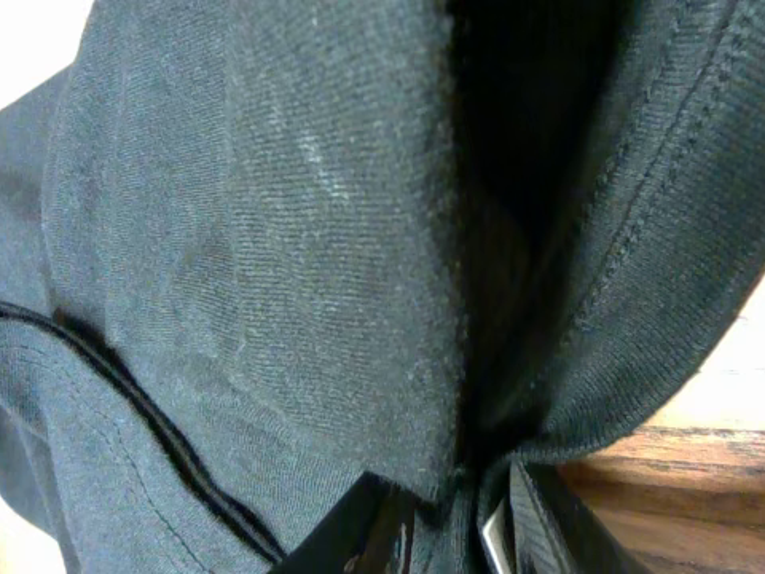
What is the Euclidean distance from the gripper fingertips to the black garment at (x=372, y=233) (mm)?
roughly 49 millimeters

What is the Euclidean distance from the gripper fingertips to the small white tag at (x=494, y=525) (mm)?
roughly 12 millimeters

